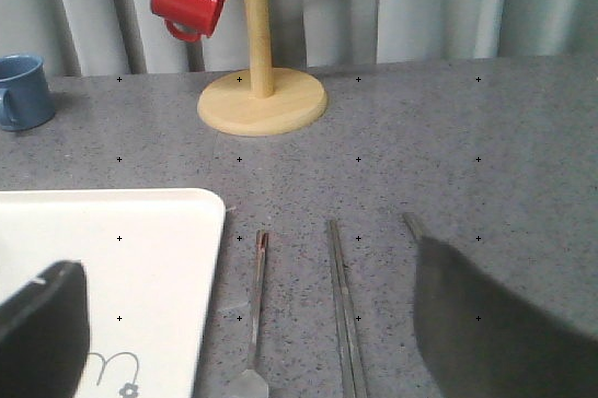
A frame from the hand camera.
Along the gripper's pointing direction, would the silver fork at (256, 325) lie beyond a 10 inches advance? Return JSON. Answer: {"estimate": false}
